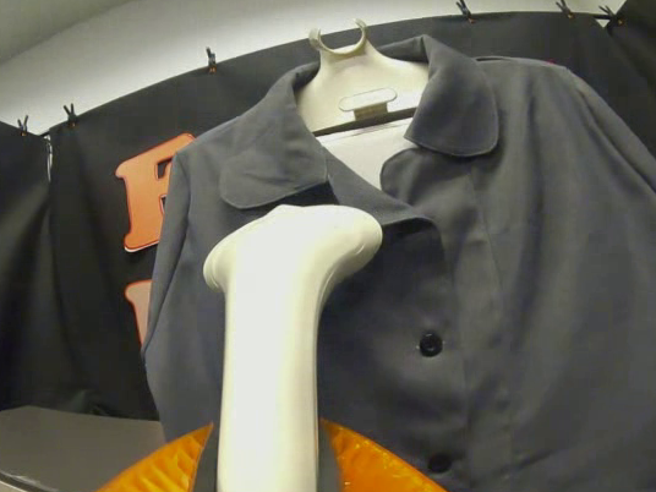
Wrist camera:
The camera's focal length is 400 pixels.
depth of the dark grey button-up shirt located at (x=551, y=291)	23.9 cm
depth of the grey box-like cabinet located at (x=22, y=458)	33.5 cm
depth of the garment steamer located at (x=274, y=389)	11.6 cm
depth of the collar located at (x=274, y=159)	30.3 cm
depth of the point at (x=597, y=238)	23.8 cm
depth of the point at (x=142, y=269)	100.2 cm
